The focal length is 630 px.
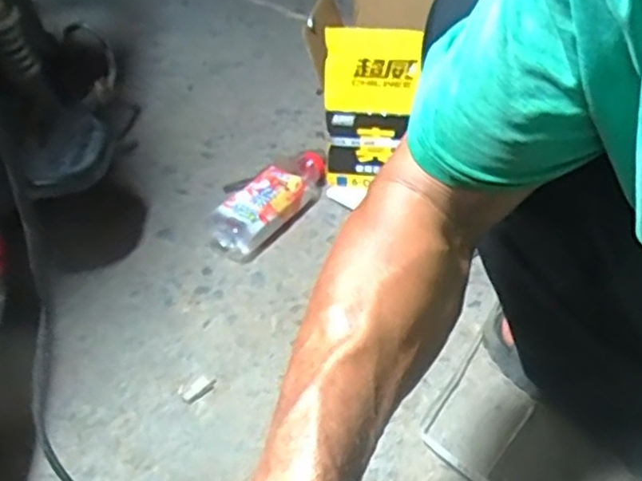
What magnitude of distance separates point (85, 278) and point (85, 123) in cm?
19.1

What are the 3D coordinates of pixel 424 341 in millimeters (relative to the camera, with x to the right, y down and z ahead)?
(58, 57, 354)

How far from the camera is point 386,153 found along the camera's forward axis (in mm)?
831

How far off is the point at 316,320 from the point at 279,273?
443 mm

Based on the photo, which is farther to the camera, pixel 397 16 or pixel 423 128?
pixel 397 16

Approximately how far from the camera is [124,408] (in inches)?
24.94

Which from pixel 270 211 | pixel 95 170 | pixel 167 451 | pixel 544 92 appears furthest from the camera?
pixel 270 211

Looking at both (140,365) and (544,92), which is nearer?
(544,92)

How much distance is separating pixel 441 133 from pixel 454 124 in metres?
0.010

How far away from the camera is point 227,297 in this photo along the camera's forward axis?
2.452ft

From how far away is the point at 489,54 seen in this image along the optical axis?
0.313 metres

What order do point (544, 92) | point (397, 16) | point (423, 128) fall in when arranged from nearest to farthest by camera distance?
point (544, 92) < point (423, 128) < point (397, 16)

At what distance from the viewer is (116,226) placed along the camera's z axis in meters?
0.908

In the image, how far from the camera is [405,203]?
36.5 cm

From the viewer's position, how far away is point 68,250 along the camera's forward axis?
0.827 meters

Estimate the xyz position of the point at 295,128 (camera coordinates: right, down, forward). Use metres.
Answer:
(-0.042, -0.188, 1.051)

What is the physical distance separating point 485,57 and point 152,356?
1.654 ft

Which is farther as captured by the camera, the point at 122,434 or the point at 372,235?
the point at 122,434

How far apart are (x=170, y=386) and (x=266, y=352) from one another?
10.7cm

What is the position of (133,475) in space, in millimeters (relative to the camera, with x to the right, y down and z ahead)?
(-172, 216, 578)

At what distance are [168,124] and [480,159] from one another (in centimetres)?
80.2

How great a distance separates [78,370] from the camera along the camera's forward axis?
67.9 cm

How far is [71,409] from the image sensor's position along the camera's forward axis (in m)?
0.638
